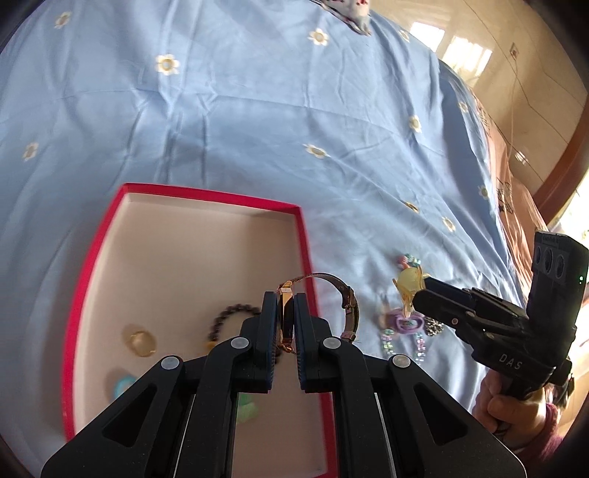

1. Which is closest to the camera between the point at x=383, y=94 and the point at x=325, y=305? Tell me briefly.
The point at x=325, y=305 is closer.
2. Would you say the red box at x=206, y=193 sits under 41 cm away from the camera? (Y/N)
Y.
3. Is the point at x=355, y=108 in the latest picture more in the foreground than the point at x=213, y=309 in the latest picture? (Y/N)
N.
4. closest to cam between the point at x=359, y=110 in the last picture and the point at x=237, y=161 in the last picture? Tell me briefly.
The point at x=237, y=161 in the last picture, it seems.
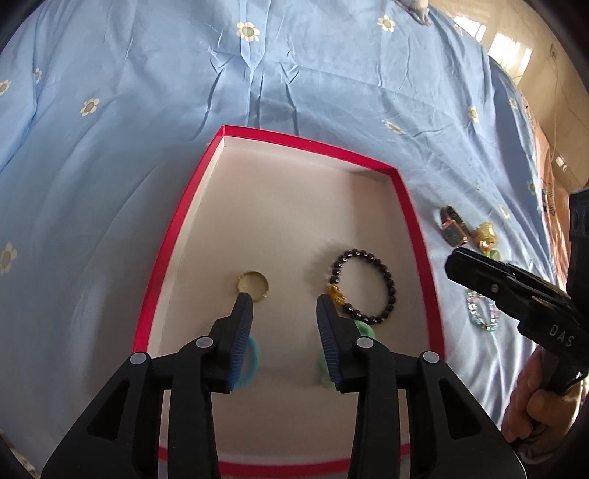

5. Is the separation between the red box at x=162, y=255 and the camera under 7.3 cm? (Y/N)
N.
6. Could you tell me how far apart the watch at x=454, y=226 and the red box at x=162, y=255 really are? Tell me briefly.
Best guess: 31 cm.
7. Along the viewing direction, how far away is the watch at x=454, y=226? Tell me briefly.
Estimated at 23 cm.
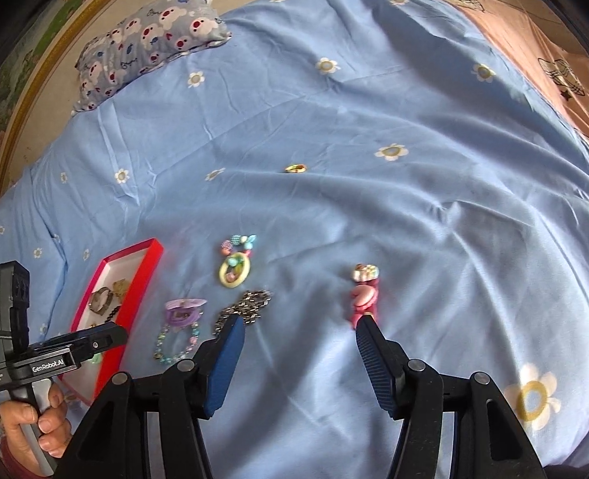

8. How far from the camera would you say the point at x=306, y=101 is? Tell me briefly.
43 cm from the camera.
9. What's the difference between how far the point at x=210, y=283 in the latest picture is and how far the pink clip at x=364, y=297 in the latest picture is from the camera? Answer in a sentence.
The point at x=210, y=283 in the latest picture sits 10 cm further back.
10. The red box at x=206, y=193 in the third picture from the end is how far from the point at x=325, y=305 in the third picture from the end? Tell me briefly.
17 cm or so.
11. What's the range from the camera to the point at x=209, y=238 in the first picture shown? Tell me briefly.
About 23 cm.
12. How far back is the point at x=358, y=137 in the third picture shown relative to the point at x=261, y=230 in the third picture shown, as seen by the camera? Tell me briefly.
8 cm.
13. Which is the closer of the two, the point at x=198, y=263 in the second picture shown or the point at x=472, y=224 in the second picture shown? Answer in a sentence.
The point at x=198, y=263 in the second picture shown is closest.
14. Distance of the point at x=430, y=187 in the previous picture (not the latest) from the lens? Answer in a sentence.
The point at x=430, y=187 in the previous picture (not the latest) sits about 27 cm away.
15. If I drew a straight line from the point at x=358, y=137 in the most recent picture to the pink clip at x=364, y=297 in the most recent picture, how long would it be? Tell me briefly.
Best guess: 29 cm.
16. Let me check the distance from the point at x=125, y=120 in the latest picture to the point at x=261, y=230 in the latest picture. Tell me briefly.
Straight line: 60 cm.
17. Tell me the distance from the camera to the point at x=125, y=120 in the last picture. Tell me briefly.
Its depth is about 49 cm.
